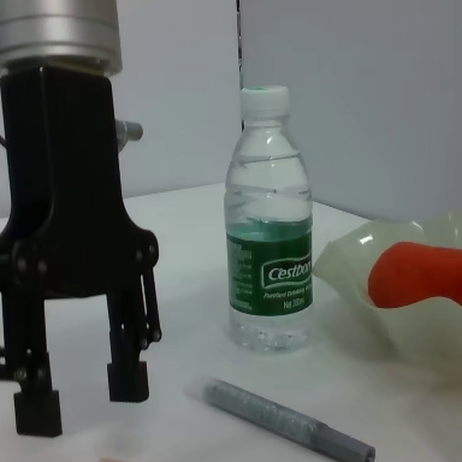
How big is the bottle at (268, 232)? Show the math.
True size ≈ 17.6 cm
Endpoints: (268, 87), (268, 350)
Size in the image = 350 − 87 = 263 px
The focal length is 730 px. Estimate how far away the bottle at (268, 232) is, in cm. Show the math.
Depth = focal length × true size / size in the image = 730 × 17.6 / 263 = 48.9 cm
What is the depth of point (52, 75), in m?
0.307
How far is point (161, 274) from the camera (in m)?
0.663
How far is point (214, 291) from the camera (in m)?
0.618
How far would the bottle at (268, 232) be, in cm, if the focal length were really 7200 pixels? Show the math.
Depth = focal length × true size / size in the image = 7200 × 17.6 / 263 = 481.8 cm
